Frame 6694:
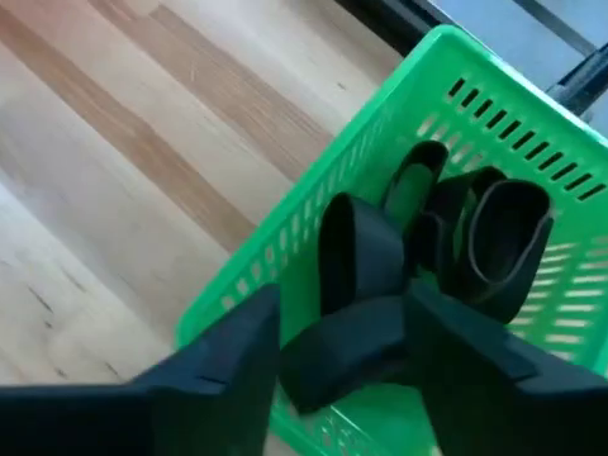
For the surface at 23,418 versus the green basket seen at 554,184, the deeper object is the green basket seen at 554,184.
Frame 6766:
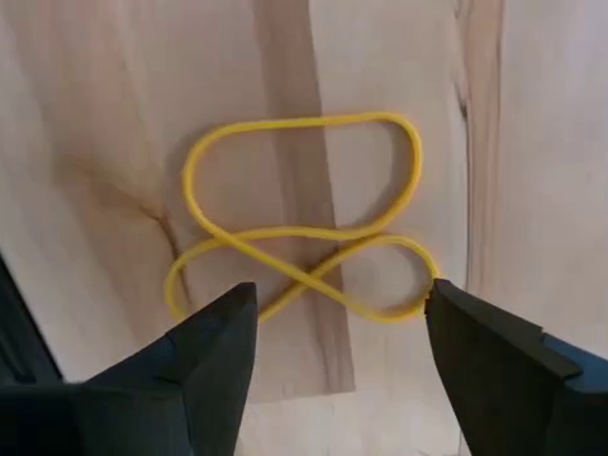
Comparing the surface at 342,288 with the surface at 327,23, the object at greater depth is the surface at 342,288.
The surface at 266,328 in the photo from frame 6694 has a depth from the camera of 8.1 cm.
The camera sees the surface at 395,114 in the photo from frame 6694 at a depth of 17.5 cm.
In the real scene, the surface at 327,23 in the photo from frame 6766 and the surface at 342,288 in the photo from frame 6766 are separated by 6.9 cm, point to point.
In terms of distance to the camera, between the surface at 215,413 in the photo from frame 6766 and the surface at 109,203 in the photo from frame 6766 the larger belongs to the surface at 109,203 in the photo from frame 6766.
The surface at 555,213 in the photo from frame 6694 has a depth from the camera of 18.3 cm.
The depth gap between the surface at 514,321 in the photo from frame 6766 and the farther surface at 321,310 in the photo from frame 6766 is 4.3 cm.
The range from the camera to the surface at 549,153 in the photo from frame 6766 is 10.4 cm.
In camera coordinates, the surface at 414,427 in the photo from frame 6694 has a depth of 16.6 cm.
